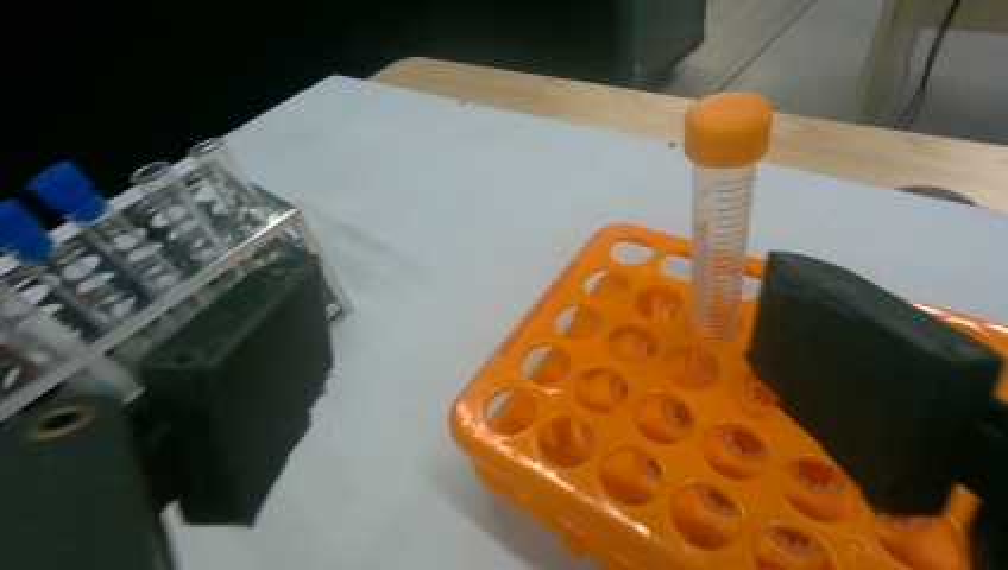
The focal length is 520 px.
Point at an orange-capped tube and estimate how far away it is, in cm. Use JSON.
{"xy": [728, 117], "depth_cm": 12.9}
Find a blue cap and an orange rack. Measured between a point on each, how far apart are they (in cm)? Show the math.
Blue cap: pixel (60, 184), depth ≈ 19.0 cm
Orange rack: pixel (621, 426), depth ≈ 16.5 cm
Offset across the image ≈ 21.8 cm
Depth offset = 19.0 - 16.5 = 2.5 cm
Straight-line distance = √(offset across the image² + depth offset²) = √(21.8² + 2.5²) = 21.9 cm
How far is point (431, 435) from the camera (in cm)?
23.1
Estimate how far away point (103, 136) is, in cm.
63.3
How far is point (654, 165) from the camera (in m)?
0.345
